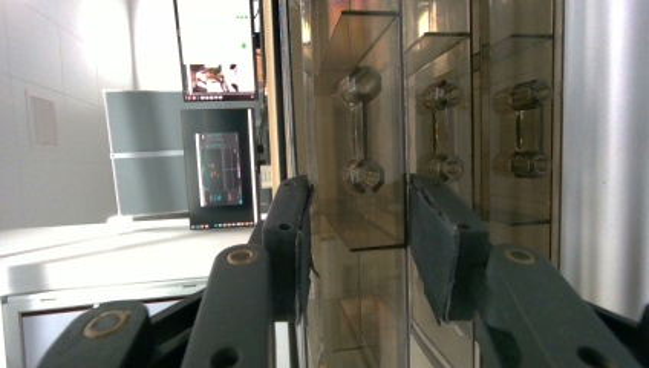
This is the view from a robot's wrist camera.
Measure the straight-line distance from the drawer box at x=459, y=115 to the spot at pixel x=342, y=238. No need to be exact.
About 64mm.
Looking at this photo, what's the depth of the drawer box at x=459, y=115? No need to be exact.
About 120mm.
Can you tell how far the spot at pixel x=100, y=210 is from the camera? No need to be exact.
About 2935mm.
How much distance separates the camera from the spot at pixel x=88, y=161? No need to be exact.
About 2866mm.
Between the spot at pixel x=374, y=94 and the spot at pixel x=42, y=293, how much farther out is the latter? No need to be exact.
About 1120mm.
